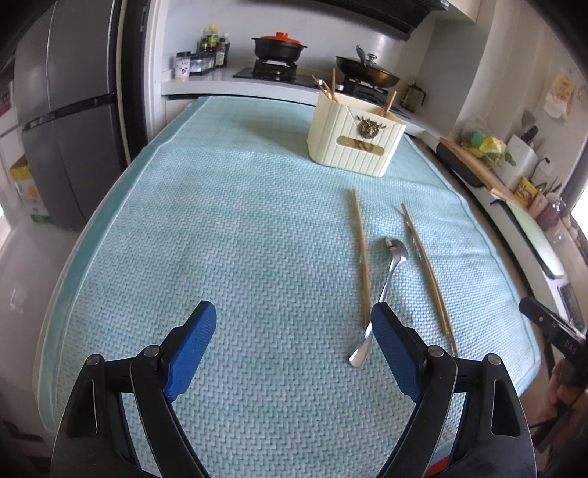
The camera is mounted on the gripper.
How far away from the viewer does the spot at pixel <350, 257> sit? -> ~275 millimetres
What is the distance between the camera and the spot at pixel <114, 324>? -> ~156 millimetres
Please tell me whether the spot at pixel <445, 330> or the spot at pixel <178, 106> is farther from the camera. -> the spot at pixel <178, 106>
